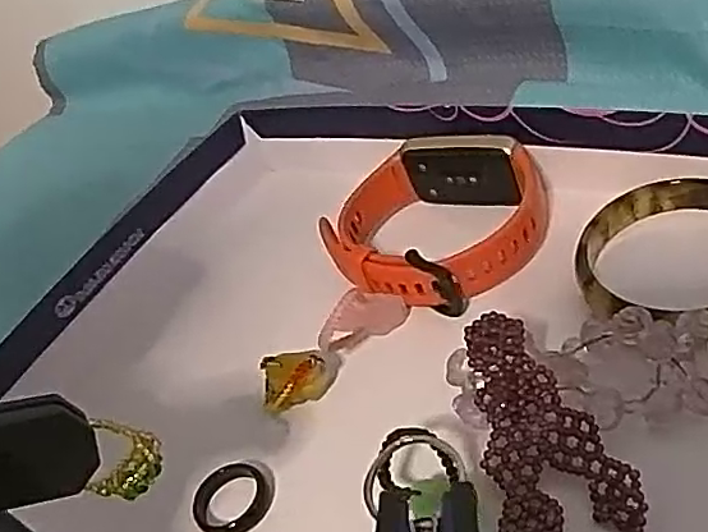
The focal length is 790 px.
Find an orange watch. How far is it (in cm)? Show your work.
Position in the image: (493, 172)
Edges: (368, 292), (523, 148)
Size in the image = √((523 − 368)² + (292 − 148)²) = 212 px
Real size ≈ 6.6 cm
Distance = focal length × real size / size in the image = 790 × 6.6 / 212 = 24.6 cm
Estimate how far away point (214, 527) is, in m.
0.196
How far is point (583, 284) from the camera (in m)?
0.211
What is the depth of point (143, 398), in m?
0.247
